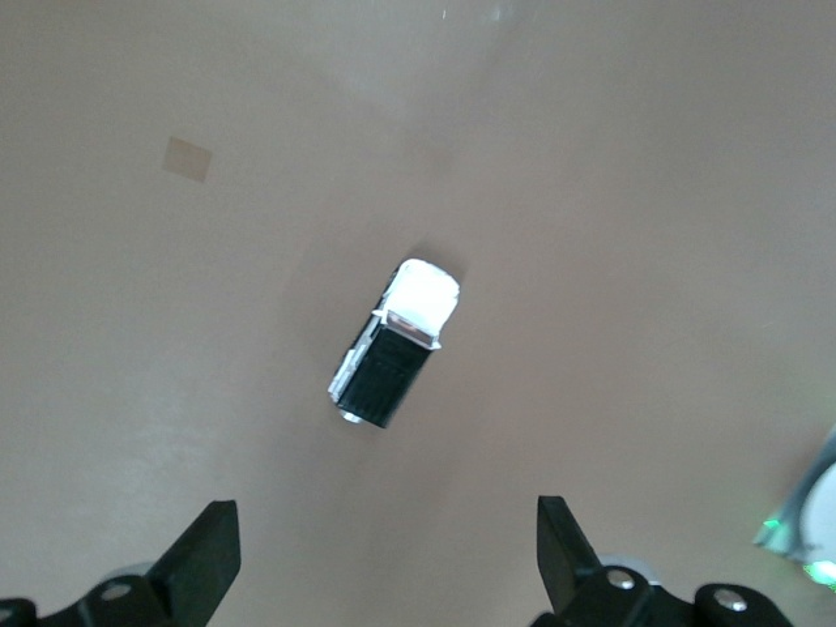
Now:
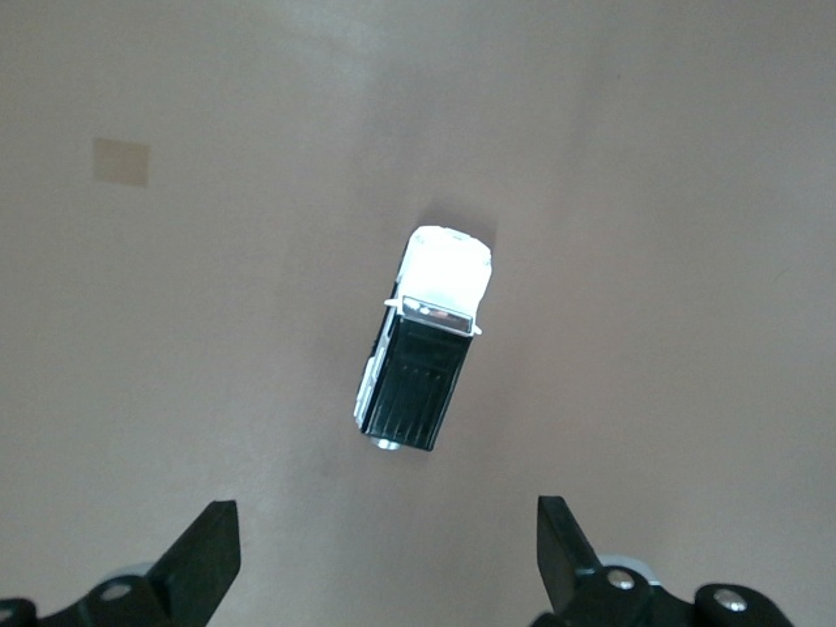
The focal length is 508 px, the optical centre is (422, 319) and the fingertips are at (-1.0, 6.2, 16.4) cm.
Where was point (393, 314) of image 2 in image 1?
[377, 321]
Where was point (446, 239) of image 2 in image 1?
[428, 273]
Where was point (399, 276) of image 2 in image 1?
[386, 293]
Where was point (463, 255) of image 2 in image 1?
[438, 287]
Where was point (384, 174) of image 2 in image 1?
[390, 212]
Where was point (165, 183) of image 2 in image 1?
[218, 183]
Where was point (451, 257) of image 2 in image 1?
[429, 288]
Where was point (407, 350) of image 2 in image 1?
[383, 351]
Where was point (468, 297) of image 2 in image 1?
[435, 319]
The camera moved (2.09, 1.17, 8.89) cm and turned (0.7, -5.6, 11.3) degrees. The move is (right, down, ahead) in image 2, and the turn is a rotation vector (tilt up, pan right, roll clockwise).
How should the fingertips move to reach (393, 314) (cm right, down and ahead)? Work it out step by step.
Match in image 1: (377, 321)
Lens distortion: small
With the camera's turn undone = (377, 321) rotated by (-0.7, 5.6, -11.3) degrees = (428, 331)
Shift in x = 428 - 393 = 35 px
Pixels from centre = 428 - 422 = 6 px
Depth = (focal length · move right - pixels from centre · move ahead) / shift = (508 · 2.09 - 6 · 8.89) / 35 = (1061.72 - 53.34) / 35 = 1008.38 / 35 = 28.8 cm
Right of the camera = (x - centre x) · depth / focal length = (393 - 422) · 28.8 / 508 = -1.6 cm
Down from the camera = (y - centre y) · depth / focal length = (314 - 319) · 28.8 / 508 = -0.3 cm
From the fingertips = (right, down, depth) - fingertips = (-1.6, -0.3, 28.8) - (-1.0, 6.2, 16.4) = (-0.6, -6.5, 12.4) cm
Is that point where the fingertips would close? no
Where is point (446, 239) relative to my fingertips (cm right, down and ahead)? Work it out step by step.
Match in image 1: (428, 273)
Lens distortion: small
With the camera's turn undone = (428, 273) rotated by (-0.7, 5.6, -11.3) degrees = (469, 274)
Shift in y = 274 - 239 = 35 px
Pixels from centre = 274 - 319 = -45 px
Depth = (focal length · move down - pixels from centre · move ahead) / shift = (508 · 1.17 - (-45) · 8.89) / 35 = (594.36 - (-400.05)) / 35 = 994.41 / 35 = 28.4 cm
Right of the camera = (x - centre x) · depth / focal length = (446 - 422) · 28.4 / 508 = 1.3 cm
Down from the camera = (y - centre y) · depth / focal length = (239 - 319) · 28.4 / 508 = -4.5 cm
From the fingertips = (right, down, depth) - fingertips = (1.3, -4.5, 28.4) - (-1.0, 6.2, 16.4) = (2.3, -10.7, 12.0) cm
Is that point where the fingertips would close? no
